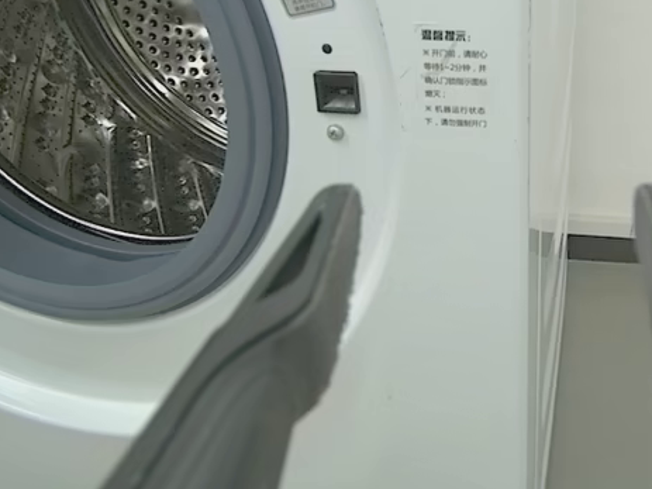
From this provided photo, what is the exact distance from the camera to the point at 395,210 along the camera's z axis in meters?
0.353

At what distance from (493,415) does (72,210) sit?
37.4 centimetres

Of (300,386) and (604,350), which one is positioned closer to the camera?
(300,386)

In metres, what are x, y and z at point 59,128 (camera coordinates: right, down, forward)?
(-0.269, -0.122, 0.781)

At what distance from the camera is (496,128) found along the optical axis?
30.8cm

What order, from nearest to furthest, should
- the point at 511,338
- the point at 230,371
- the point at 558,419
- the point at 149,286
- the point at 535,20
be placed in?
the point at 230,371 < the point at 535,20 < the point at 511,338 < the point at 149,286 < the point at 558,419

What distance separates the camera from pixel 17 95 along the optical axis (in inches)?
29.97

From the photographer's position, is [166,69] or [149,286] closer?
[149,286]

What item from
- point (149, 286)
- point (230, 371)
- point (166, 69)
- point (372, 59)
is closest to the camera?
point (230, 371)

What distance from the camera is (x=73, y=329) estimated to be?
20.54 inches

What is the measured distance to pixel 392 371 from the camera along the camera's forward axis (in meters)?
0.411

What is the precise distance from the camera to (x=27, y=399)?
0.561 metres

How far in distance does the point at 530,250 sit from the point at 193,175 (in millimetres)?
517

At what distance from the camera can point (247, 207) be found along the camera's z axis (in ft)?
1.336

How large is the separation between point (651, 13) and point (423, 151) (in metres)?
0.618

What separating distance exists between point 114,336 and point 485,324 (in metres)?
0.263

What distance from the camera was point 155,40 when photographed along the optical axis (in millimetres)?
836

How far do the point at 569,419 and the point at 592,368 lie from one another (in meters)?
0.091

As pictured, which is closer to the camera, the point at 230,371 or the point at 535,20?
the point at 230,371

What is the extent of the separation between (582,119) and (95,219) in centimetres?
60.9

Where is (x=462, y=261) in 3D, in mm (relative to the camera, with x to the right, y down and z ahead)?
(69, 9, 354)

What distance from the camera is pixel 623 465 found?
0.694 meters

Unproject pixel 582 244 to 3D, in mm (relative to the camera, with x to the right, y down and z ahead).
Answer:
(372, 3, 978)
